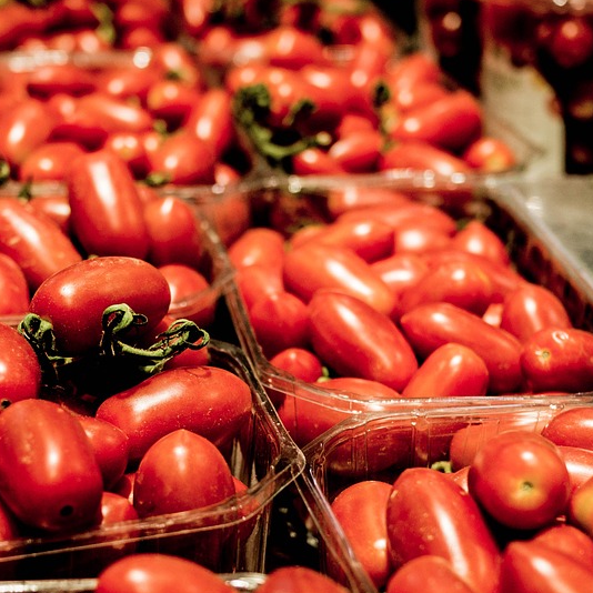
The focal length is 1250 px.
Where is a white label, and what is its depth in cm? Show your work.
Pixel: (525, 110)
Edges: (488, 47), (562, 176)
Span in pixels = sqrt((562 - 488)**2 + (176 - 47)**2) = 149 px
True span ~ 6.3 cm
Depth = focal length * true span / span in pixels = 1250 * 6.3 / 149 = 52.9 cm
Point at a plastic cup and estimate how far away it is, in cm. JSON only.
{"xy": [574, 27], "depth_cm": 50.5}
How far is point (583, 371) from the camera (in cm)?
35.9
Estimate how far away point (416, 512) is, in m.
0.30
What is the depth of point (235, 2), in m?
0.61
